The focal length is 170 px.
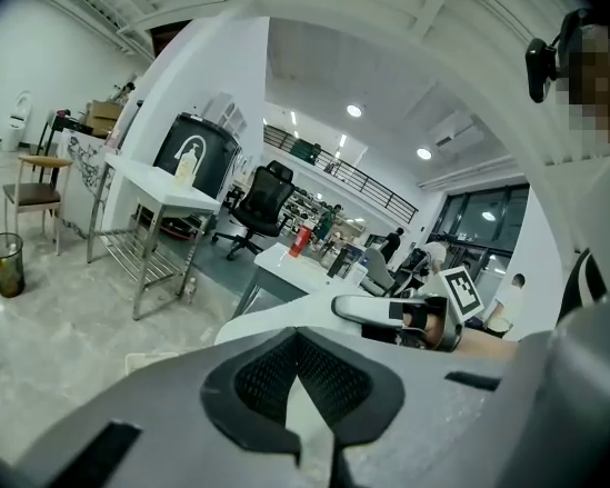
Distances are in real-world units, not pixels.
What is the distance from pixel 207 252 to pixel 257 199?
0.866 metres

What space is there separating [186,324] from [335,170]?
698.3 centimetres

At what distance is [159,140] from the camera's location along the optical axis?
38.47 inches

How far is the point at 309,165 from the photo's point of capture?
20.534 feet

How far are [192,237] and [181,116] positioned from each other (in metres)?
1.090

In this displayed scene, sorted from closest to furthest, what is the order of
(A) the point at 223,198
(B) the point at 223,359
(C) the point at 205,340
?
(B) the point at 223,359, (C) the point at 205,340, (A) the point at 223,198

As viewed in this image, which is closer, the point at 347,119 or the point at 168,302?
the point at 168,302

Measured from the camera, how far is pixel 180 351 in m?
0.727

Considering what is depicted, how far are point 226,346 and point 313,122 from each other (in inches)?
308.66

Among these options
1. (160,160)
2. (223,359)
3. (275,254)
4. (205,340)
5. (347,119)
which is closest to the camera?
(223,359)

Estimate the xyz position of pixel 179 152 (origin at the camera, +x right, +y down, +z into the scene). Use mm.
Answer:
(-694, -515, 726)

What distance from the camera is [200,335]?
0.922 m

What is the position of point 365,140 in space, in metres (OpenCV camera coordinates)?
(2.540, -4.279, 6.193)

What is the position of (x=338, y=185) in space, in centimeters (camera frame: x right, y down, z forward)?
(131.9, -230.3, 634.6)

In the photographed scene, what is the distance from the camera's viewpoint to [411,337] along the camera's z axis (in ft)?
0.545

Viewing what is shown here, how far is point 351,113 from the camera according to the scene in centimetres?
513.8

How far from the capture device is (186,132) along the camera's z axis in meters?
1.077

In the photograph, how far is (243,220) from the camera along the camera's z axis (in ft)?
4.910

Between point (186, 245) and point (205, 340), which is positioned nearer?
point (205, 340)

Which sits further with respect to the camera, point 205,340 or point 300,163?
point 300,163

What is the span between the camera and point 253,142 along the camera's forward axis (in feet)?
12.844

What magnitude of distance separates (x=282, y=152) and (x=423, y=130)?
5.246 m

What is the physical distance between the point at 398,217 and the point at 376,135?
3.382 meters
